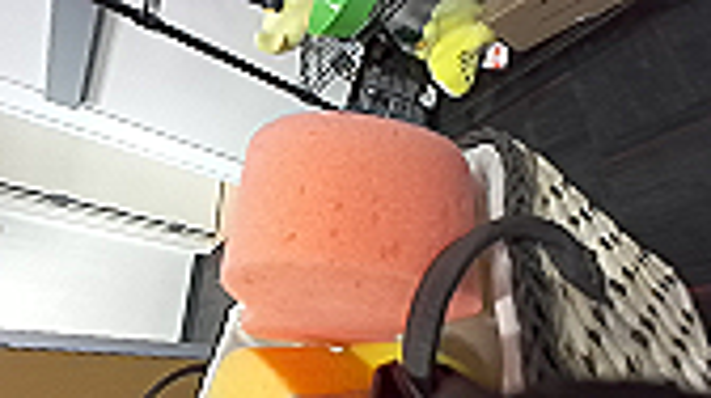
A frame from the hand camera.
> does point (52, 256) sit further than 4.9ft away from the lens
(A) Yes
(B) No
A
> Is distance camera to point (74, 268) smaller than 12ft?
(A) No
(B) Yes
B
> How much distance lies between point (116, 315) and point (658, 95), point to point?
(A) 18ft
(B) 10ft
B
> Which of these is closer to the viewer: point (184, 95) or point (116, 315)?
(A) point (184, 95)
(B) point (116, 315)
A
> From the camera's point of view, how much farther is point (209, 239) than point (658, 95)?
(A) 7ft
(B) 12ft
A
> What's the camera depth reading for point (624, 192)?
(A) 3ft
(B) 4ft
A
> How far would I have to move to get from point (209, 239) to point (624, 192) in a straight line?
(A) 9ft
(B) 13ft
A
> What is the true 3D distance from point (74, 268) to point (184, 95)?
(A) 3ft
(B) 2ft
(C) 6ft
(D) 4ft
C
